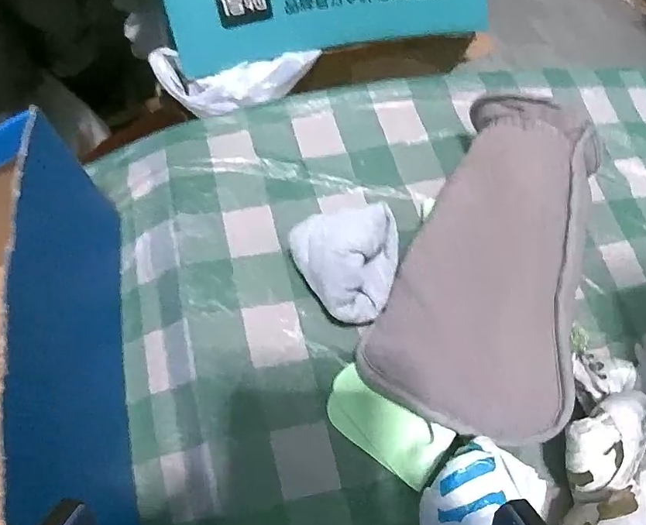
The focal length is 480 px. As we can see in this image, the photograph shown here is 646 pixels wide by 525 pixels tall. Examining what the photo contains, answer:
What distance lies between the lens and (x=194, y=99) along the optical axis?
465 millimetres

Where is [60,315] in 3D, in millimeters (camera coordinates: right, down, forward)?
(-117, 19, 188)

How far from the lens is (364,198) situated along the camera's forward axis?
0.306m

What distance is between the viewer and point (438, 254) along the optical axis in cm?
23.1

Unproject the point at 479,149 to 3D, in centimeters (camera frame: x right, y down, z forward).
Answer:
(8.7, -6.6, 25.3)

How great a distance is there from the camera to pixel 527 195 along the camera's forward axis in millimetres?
237

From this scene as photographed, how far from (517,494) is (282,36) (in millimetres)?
454

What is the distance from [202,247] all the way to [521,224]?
179mm

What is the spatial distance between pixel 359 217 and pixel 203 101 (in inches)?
11.99

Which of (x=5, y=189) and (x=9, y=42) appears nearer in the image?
(x=5, y=189)

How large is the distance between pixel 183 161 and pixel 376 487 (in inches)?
9.43

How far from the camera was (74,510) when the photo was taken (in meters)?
0.083

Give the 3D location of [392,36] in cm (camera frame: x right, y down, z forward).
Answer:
(7.8, -25.5, 48.5)

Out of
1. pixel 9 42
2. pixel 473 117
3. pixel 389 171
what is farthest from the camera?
pixel 9 42

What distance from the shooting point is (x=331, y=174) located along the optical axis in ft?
1.031

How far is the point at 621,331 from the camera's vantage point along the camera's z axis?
25.9cm

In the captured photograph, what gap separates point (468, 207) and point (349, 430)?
0.129 metres

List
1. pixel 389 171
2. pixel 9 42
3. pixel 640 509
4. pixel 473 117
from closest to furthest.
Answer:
pixel 640 509, pixel 473 117, pixel 389 171, pixel 9 42

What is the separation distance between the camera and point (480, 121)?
11.11 inches

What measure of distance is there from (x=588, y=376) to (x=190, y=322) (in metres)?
0.219

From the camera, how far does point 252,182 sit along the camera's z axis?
30.8 centimetres

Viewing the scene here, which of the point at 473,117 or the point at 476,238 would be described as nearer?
the point at 476,238
